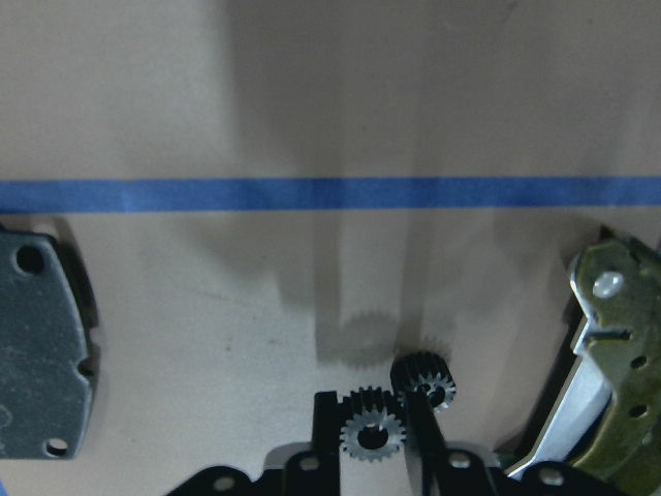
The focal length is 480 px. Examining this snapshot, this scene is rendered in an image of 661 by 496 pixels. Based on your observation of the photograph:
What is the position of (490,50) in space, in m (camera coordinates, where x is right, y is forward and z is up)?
(0.040, 0.122, 0.051)

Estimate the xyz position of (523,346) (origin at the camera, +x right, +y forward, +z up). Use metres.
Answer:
(0.069, 0.175, -0.035)

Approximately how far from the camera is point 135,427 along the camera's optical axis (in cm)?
17.5

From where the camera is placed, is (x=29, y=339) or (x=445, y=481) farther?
(x=29, y=339)

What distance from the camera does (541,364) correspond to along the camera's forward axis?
18.0 cm

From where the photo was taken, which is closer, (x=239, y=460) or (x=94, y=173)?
(x=94, y=173)

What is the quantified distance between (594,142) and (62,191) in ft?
0.49

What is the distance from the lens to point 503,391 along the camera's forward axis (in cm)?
18.6

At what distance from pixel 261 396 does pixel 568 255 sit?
0.12 meters

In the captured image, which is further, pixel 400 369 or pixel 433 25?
pixel 400 369

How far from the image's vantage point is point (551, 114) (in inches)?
5.21

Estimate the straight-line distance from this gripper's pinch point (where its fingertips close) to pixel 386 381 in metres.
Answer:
0.02

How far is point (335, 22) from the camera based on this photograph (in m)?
0.12

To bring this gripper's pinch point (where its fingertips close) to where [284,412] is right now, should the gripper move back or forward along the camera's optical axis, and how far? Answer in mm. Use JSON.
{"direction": "forward", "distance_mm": 19}

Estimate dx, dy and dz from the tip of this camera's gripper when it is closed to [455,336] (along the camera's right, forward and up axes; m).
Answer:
(0.031, 0.009, 0.027)

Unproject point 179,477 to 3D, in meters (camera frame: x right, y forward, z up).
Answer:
(-0.062, 0.192, -0.091)

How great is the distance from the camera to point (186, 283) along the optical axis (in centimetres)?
14.7

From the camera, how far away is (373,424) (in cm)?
14.1

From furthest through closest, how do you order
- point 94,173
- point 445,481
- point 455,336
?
point 455,336
point 94,173
point 445,481

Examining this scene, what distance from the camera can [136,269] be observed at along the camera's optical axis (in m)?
0.14

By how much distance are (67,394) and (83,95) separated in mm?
93

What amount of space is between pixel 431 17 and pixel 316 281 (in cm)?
8.1

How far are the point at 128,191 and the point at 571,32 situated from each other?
12.3 centimetres

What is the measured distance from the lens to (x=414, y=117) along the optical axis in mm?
129

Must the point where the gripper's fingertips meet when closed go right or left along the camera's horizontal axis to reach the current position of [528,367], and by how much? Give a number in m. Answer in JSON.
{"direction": "right", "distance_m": 0.061}

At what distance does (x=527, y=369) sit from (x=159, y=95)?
0.512 feet

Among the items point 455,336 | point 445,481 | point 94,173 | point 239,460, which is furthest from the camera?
point 239,460
